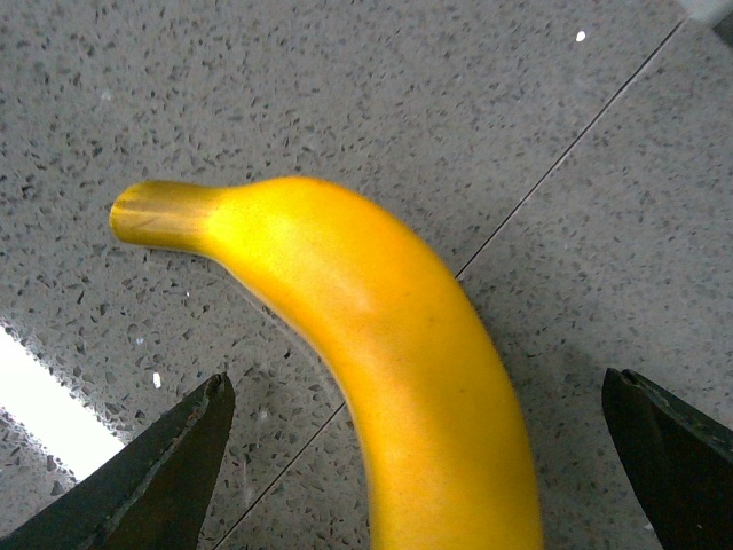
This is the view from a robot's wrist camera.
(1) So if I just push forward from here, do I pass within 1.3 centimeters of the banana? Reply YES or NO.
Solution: NO
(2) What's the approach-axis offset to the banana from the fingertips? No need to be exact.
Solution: 1 centimeter
